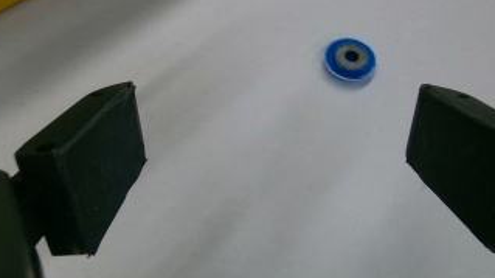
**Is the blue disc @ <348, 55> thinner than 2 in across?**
Yep

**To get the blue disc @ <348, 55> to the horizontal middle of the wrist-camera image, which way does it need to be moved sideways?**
left

